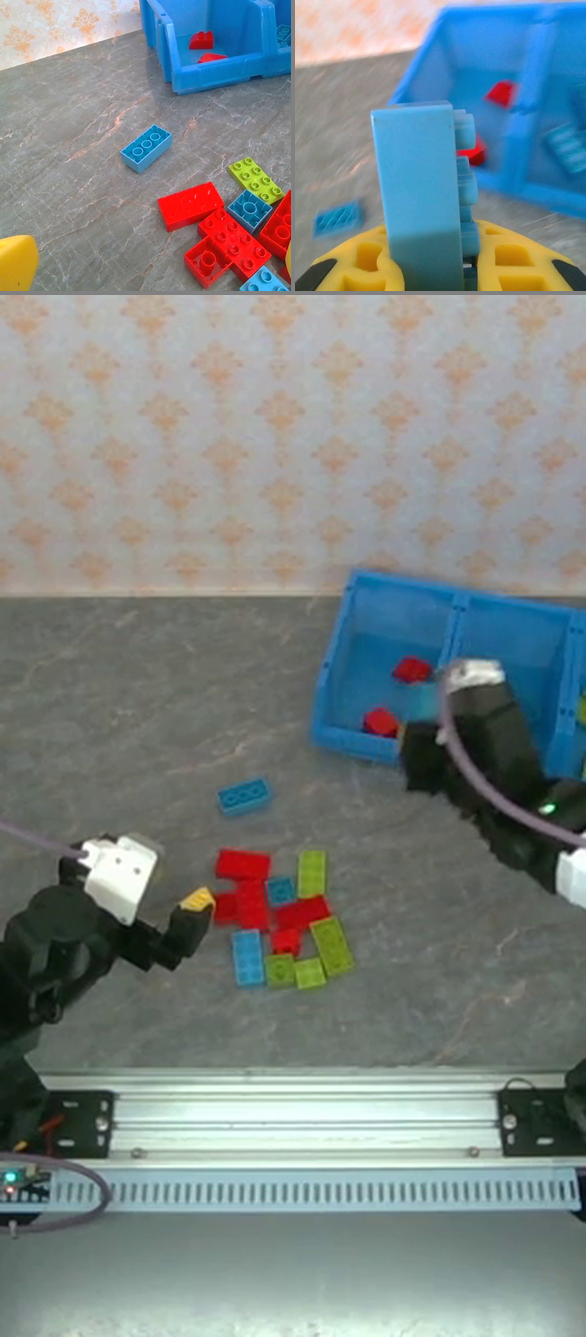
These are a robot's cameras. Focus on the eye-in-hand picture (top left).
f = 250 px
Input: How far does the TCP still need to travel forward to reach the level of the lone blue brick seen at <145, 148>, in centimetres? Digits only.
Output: 21.5
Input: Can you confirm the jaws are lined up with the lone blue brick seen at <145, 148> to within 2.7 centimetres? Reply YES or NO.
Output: NO
